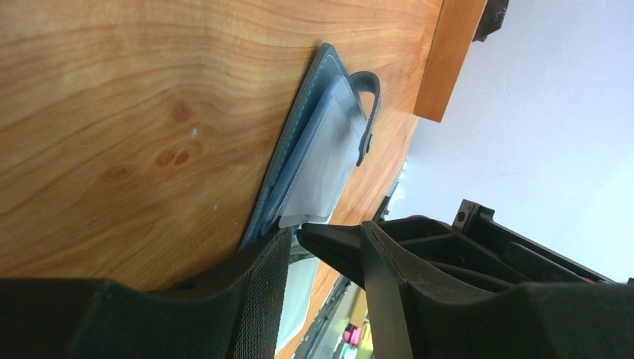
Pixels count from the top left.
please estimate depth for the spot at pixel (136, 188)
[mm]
68 mm

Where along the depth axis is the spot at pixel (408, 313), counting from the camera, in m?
0.067 m

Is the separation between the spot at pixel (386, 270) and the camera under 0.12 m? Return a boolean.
true

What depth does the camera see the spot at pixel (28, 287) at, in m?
0.034 m

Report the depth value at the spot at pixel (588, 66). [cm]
62.3 cm

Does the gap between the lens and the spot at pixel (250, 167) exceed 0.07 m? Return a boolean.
true

